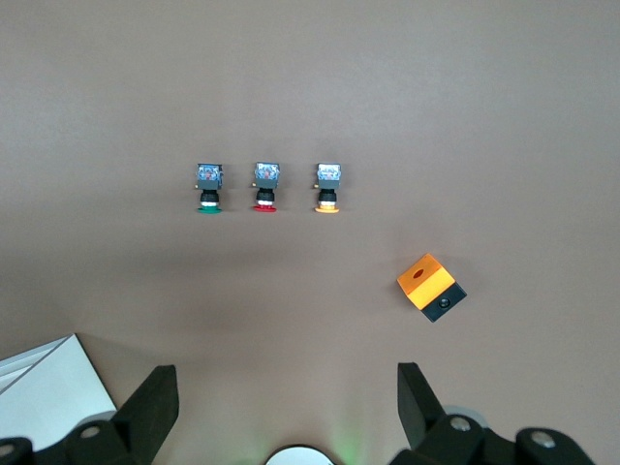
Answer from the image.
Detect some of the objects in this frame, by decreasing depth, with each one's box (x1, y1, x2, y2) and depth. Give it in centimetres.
1. white box: [0, 334, 116, 450]; 58.3 cm
2. orange and black block: [315, 163, 341, 214]; 58.2 cm
3. orange and black block: [397, 254, 467, 322]; 57.7 cm

